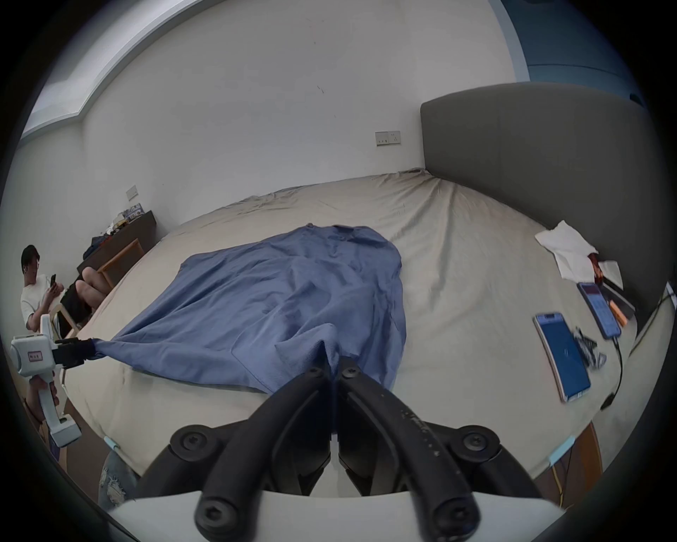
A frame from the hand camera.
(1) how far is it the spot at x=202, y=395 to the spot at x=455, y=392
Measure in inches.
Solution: 13.2 in or so.
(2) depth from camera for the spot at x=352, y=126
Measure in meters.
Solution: About 1.079 m.
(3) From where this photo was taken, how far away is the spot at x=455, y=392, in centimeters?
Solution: Close to 17.8 cm.
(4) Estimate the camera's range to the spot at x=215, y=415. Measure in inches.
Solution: Estimated at 7.3 in.
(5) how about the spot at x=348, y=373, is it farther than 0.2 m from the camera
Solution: No.
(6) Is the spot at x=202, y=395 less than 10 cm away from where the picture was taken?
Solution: No.
